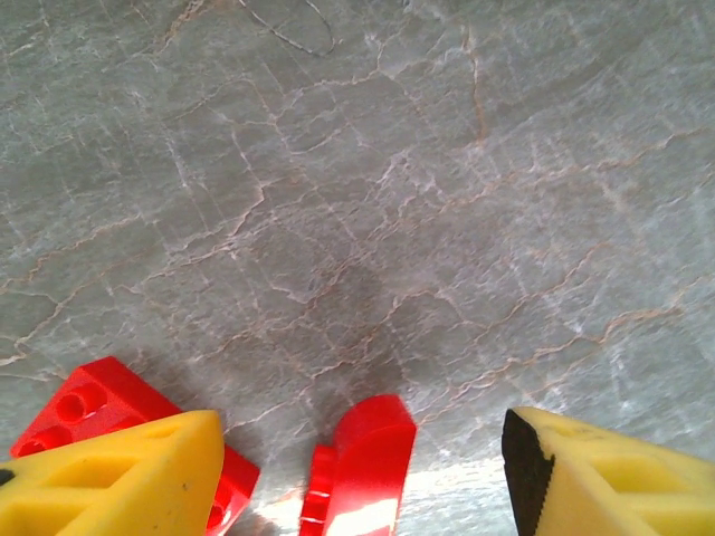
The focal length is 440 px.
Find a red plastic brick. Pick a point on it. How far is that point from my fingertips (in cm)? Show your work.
Where the fingertips would meet: pixel (357, 431), depth ≈ 9.4 cm
Red plastic brick: pixel (353, 496), depth ≈ 12.8 cm
Forward = object depth − fingertip depth = 12.8 − 9.4 = 3.4 cm
Right of the fingertips ≈ -0.1 cm
Down from the fingertips ≈ 3.2 cm
Straight-line distance = √(forward² + right² + down²) = √(3.4² + (-0.1)² + 3.2²) = 4.7 cm
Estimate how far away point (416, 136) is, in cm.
15.1
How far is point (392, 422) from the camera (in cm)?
12.9
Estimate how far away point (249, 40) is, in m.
0.149
